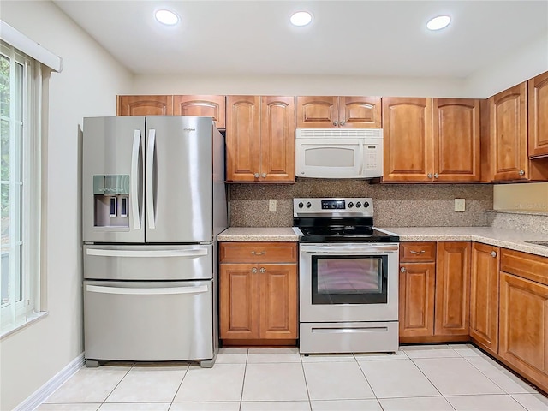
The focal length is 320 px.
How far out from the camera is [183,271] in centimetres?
218

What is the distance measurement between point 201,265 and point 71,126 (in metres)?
1.26

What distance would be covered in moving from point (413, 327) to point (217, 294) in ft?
5.03

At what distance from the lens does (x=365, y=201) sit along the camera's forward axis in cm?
301

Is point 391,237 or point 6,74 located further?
point 391,237

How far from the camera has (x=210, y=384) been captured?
2.00m

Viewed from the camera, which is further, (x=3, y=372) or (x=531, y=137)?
(x=531, y=137)

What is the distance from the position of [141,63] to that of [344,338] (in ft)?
9.35

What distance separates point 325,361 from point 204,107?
7.31ft

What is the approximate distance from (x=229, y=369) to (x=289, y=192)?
159 centimetres

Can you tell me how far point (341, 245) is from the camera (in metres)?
2.36

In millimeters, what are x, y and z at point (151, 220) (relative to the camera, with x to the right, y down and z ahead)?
(-824, 101, 2131)

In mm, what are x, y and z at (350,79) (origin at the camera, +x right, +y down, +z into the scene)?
(740, -1219, 3045)

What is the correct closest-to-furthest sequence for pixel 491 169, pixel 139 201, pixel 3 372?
1. pixel 3 372
2. pixel 139 201
3. pixel 491 169

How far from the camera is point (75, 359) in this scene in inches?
84.0

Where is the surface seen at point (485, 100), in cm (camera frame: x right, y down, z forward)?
(183, -90, 272)

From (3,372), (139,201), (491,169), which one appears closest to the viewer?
(3,372)

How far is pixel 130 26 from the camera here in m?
2.19

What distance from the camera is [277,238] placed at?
94.3 inches

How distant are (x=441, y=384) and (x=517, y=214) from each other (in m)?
1.63

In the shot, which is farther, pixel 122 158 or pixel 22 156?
pixel 122 158

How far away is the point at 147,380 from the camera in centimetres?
205

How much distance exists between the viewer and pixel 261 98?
2688 mm
